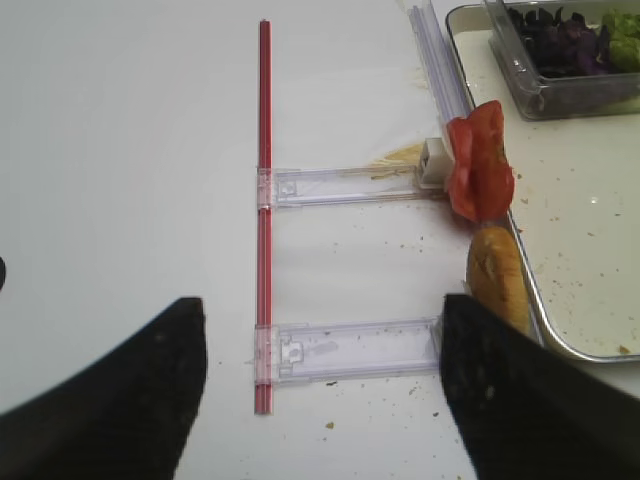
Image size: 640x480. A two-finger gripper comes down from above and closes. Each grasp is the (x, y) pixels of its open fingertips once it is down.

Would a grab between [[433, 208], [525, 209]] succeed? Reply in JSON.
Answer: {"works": true}

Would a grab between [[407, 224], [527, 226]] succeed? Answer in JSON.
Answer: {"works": false, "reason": "off_balance"}

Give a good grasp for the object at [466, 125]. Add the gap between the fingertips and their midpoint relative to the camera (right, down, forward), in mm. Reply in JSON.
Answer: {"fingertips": [[411, 170], [515, 192]], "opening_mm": 77, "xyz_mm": [106, -27, 369]}

